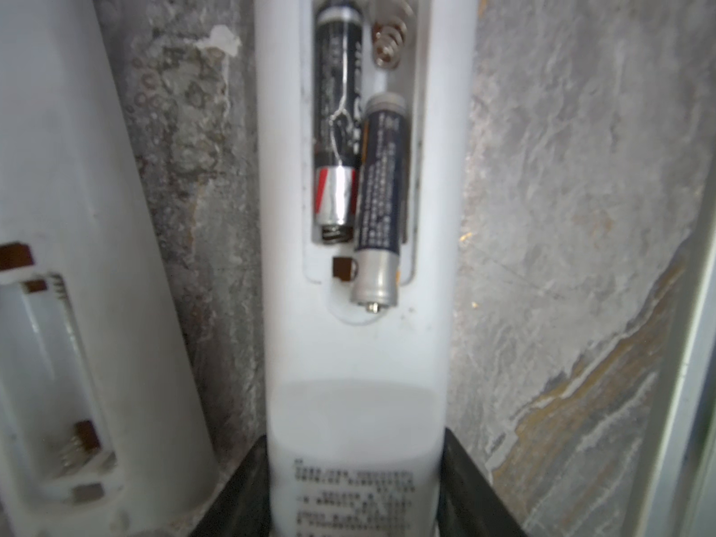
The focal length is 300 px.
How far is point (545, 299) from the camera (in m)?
0.094
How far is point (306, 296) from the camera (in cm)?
6.9
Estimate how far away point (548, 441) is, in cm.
10.2
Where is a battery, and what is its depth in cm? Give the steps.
Location: (338, 116)
Edge pixels: (314, 122), (361, 122)
Size in pixels = 361 - 314 = 47 px
Physical size ≈ 1.1 cm
Depth = focal length · physical size / size in pixels = 300 · 1.1 / 47 = 7.0 cm
